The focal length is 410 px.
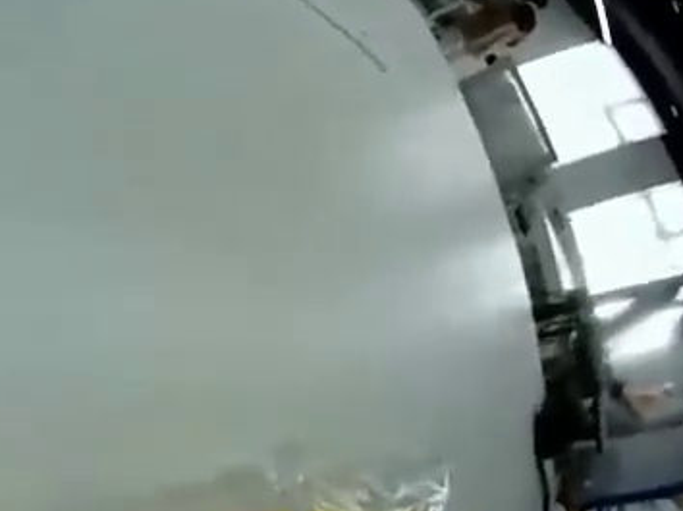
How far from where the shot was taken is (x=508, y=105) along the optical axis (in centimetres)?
121.0

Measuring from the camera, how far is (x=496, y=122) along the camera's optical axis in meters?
1.234

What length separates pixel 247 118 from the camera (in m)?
0.186

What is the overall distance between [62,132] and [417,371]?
0.738ft

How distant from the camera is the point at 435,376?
0.860 feet

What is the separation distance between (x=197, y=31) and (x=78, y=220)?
0.128 meters

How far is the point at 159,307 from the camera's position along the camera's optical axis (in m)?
0.119

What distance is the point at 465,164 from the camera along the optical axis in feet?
1.802

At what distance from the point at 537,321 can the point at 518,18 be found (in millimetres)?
2721

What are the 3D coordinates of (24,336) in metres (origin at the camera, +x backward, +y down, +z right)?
(-0.081, 0.018, -0.082)

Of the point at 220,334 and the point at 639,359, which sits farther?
the point at 639,359

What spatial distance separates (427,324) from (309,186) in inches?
5.11

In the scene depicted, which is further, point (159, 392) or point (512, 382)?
point (512, 382)

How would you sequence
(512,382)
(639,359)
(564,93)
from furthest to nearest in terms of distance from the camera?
(564,93) → (639,359) → (512,382)

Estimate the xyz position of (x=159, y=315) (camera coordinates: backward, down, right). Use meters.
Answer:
(-0.118, 0.018, -0.057)

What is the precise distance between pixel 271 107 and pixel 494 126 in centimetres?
121.8

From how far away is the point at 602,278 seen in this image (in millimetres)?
3567

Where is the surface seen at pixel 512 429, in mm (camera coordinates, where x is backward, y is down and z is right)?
(-396, 183, 195)

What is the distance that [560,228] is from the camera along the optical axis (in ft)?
12.711

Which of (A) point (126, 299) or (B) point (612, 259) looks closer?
(A) point (126, 299)

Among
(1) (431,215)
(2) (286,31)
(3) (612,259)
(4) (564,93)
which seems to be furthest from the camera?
(4) (564,93)

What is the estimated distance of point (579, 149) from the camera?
392.2 centimetres

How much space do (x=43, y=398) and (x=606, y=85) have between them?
17.592 ft
